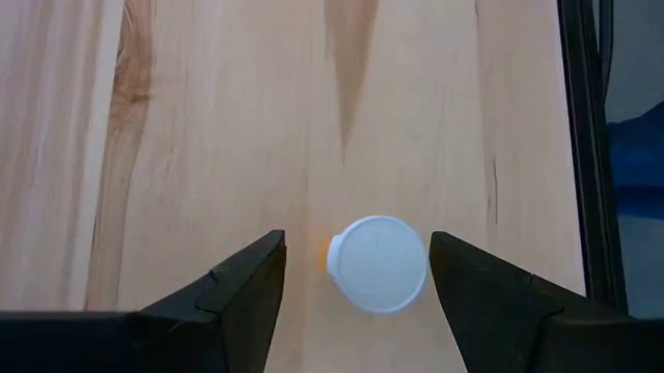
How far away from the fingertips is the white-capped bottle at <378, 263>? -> 0.8 inches
